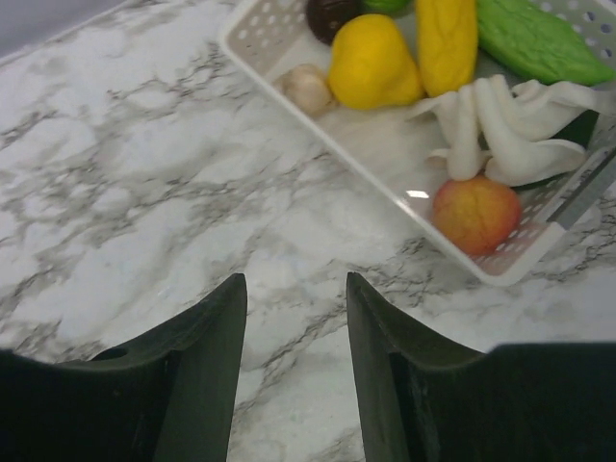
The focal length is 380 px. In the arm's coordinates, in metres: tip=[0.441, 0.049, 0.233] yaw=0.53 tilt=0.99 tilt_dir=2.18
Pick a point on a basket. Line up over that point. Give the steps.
Basket: at (257, 30)
Where the gripper would land: (331, 278)
Gap right in the image ~ -0.055 m
Gap up in the image ~ 0.211 m
Image right, in the arm's axes = (cos(yaw), sin(yaw)) = (cos(0.53), sin(0.53)) = (0.863, 0.506)
Image up, in the arm's axes = (-sin(yaw), cos(yaw)) = (-0.506, 0.863)
Move = gap right * image right + gap up * image up = -0.055 * (0.863, 0.506) + 0.211 * (-0.506, 0.863) = (-0.154, 0.154) m
Target = tip + move = (0.441, 0.049) + (-0.154, 0.154) = (0.287, 0.203) m
Distance to move = sqrt((-0.154)**2 + 0.154**2) = 0.218 m
Lined up already (within 0.02 m)? 0.218 >= 0.02, so no
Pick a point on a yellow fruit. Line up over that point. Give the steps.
Yellow fruit: at (371, 64)
Where the gripper would land: (331, 278)
Gap right in the image ~ 0.040 m
Gap up in the image ~ 0.170 m
Image right, in the arm's axes = (cos(yaw), sin(yaw)) = (cos(0.53), sin(0.53)) = (0.863, 0.506)
Image up, in the arm's axes = (-sin(yaw), cos(yaw)) = (-0.506, 0.863)
Move = gap right * image right + gap up * image up = 0.040 * (0.863, 0.506) + 0.170 * (-0.506, 0.863) = (-0.052, 0.167) m
Target = tip + move = (0.441, 0.049) + (-0.052, 0.167) = (0.389, 0.216) m
Distance to move = sqrt((-0.052)**2 + 0.167**2) = 0.175 m
Lined up already (within 0.02 m)? 0.175 >= 0.02, so no
